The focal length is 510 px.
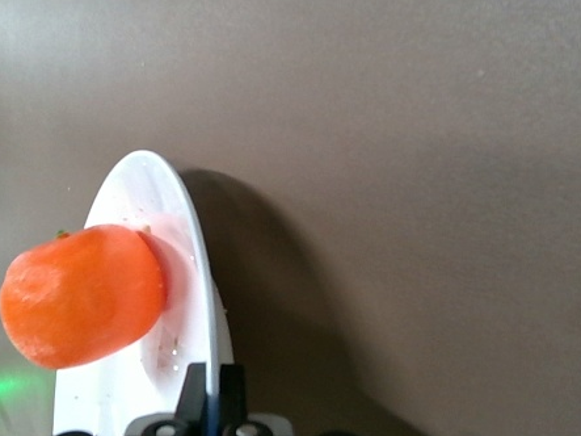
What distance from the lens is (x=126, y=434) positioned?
122mm

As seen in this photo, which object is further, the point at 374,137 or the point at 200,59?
the point at 200,59

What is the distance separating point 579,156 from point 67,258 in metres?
0.184

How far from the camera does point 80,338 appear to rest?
0.666ft

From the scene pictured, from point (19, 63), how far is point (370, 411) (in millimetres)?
459

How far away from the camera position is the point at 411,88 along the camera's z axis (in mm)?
149

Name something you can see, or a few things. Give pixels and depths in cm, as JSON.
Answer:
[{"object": "plate", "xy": [126, 222], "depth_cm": 24.0}, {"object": "orange", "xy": [83, 294], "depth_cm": 20.1}]

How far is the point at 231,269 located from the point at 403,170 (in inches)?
3.86

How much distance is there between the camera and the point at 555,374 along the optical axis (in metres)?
0.126

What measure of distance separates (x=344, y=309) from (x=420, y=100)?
0.238 ft

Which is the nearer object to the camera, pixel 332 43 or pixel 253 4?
pixel 332 43

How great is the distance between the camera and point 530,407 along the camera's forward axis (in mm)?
131

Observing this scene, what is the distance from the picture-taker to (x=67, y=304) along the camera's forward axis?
7.82 inches

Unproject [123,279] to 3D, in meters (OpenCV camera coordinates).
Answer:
(-0.070, 0.026, 0.210)

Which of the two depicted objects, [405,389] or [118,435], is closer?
[405,389]

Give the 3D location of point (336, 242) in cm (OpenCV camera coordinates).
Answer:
(1.5, 0.8, 17.6)

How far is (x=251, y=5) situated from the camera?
0.200 metres

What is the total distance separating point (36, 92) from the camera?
0.424 m
